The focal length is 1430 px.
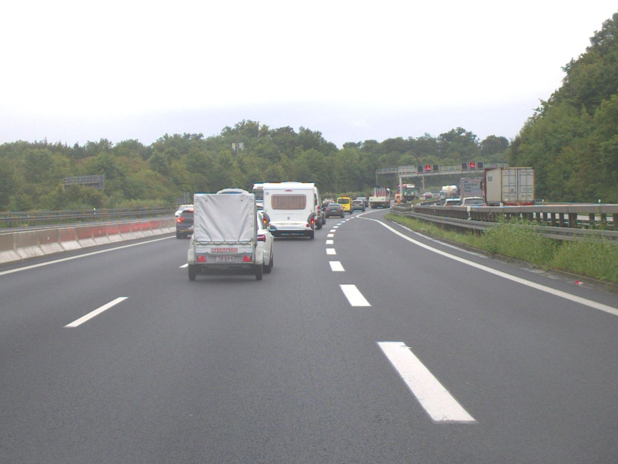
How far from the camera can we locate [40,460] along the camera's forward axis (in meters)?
8.68

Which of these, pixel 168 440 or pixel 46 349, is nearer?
pixel 168 440

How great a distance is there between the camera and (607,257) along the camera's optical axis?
93.7ft

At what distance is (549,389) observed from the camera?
12.0 m

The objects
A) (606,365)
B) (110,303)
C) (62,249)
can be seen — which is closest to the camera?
(606,365)

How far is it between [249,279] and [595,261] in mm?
7422

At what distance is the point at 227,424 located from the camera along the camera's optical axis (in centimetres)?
1016

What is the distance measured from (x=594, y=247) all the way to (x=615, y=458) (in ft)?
77.0

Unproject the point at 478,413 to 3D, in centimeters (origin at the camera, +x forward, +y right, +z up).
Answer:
(1074, 127, -135)

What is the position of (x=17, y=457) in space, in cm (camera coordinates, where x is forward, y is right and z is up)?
(884, -180, -138)

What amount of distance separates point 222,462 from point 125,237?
50.1m

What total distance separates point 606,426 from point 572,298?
14.1 m

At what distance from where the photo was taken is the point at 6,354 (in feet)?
48.9

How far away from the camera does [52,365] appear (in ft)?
45.7

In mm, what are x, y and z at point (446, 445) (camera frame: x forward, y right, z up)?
(9230, 882, -1360)

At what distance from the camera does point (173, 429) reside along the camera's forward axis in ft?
32.5

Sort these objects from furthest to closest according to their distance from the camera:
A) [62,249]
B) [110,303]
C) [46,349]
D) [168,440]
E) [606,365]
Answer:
[62,249] → [110,303] → [46,349] → [606,365] → [168,440]

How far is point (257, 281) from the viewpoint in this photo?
28.6 metres

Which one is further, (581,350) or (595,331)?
(595,331)

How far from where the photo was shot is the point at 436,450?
359 inches

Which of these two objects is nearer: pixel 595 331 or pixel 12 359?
pixel 12 359

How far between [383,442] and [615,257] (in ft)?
66.3

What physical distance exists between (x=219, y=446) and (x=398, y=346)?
6.74m
